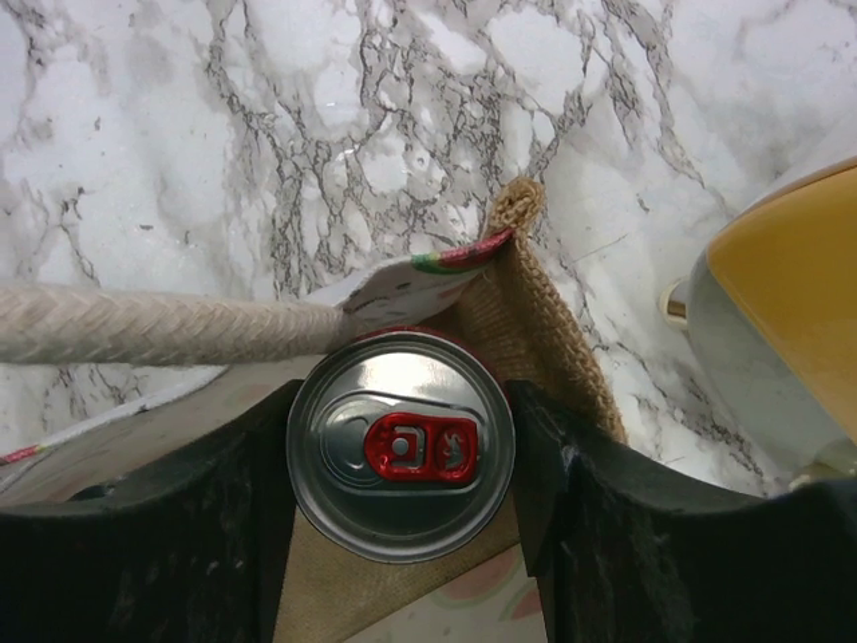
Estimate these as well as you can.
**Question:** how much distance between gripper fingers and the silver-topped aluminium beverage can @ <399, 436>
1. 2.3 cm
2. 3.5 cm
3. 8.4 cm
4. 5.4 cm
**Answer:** 2

